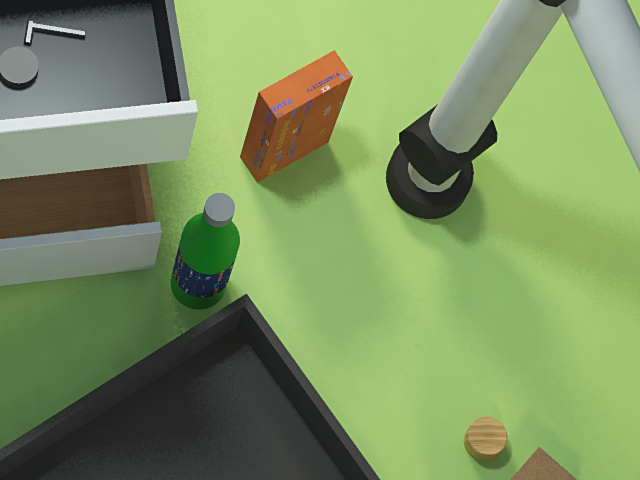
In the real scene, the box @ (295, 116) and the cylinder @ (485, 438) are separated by 0.39 m, point to point.
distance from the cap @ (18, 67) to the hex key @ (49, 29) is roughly 0.05 m
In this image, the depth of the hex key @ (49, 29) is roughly 2.30 m.
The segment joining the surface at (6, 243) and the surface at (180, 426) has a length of 0.27 m.
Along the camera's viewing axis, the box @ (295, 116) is 2.55 m out.
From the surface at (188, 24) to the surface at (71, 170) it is 0.52 m.
